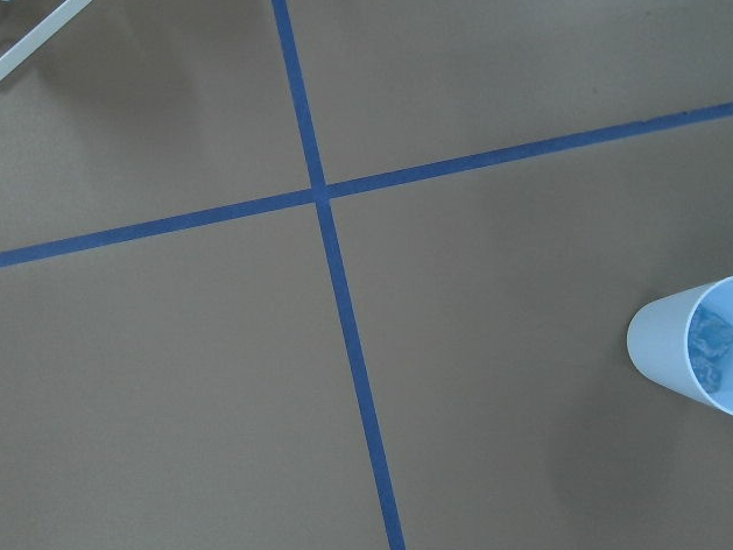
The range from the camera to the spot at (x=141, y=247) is 36.2cm.
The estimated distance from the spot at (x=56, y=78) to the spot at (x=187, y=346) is 20.4cm.
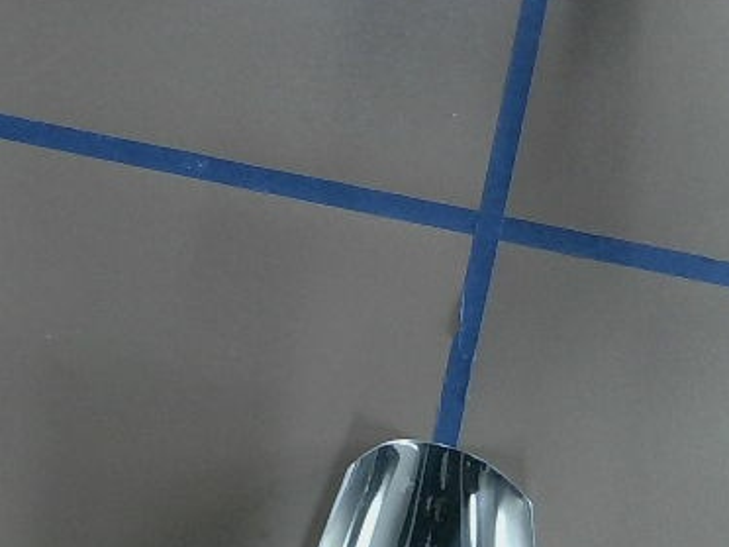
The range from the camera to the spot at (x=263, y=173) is 36.4cm.
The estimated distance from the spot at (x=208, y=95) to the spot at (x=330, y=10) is 6.0cm.
